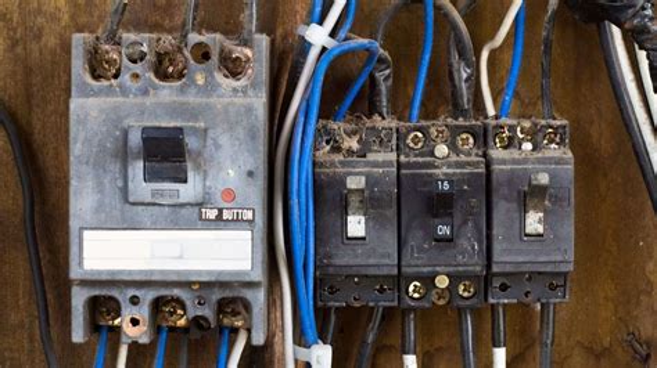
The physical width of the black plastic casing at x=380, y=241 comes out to 4.2 cm.
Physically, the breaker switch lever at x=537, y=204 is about 3.4 cm in length.
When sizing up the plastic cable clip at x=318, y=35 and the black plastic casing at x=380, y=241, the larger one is the black plastic casing.
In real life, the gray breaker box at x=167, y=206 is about 15.9 cm long.
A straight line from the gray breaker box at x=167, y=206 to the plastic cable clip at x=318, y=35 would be 12.1 cm long.
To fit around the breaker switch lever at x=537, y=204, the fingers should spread 1.0 cm.
